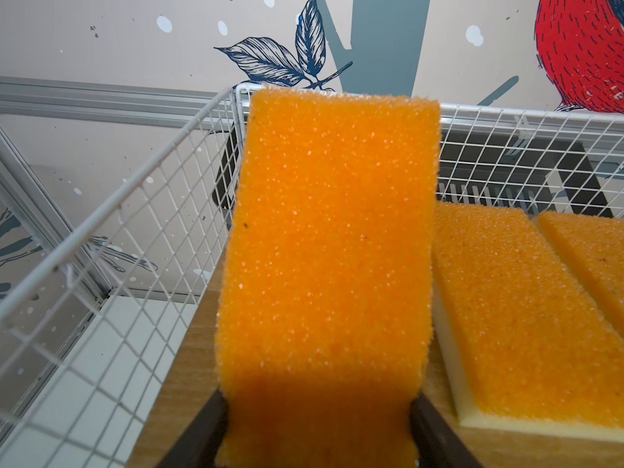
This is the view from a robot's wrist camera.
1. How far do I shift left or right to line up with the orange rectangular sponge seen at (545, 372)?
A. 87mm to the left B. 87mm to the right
B
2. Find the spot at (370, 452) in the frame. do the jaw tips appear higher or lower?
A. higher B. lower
A
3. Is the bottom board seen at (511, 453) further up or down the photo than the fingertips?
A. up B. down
B
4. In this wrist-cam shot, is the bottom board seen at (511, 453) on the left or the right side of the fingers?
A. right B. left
A
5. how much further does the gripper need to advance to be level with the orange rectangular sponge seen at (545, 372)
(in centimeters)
0.5cm
